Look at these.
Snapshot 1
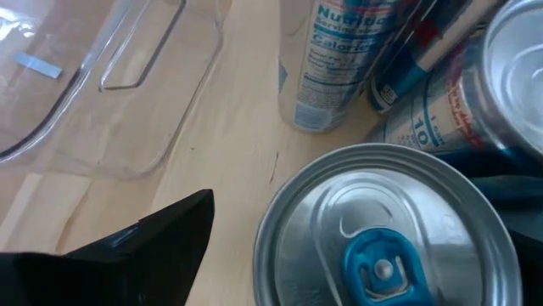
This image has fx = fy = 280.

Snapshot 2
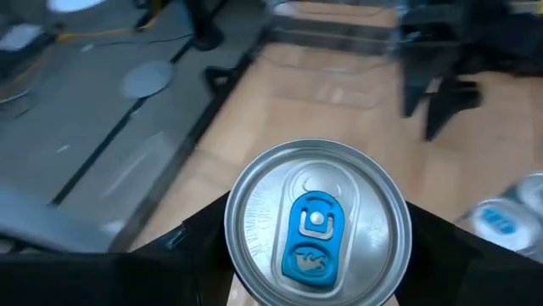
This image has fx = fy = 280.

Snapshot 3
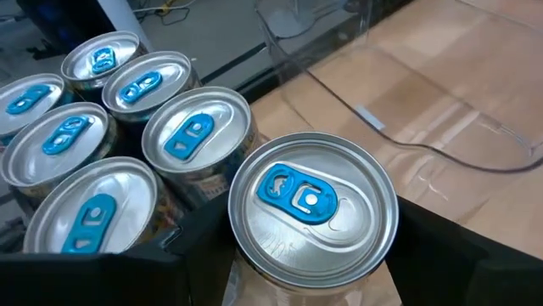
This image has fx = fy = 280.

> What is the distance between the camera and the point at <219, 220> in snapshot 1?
approx. 187 mm
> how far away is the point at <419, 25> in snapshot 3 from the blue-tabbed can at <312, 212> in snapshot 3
approx. 398 mm
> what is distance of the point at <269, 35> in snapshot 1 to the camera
approx. 219 mm
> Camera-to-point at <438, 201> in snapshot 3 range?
approx. 229 mm
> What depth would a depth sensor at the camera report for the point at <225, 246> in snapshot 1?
approx. 183 mm
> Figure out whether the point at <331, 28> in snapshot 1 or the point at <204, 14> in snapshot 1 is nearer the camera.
the point at <331, 28> in snapshot 1
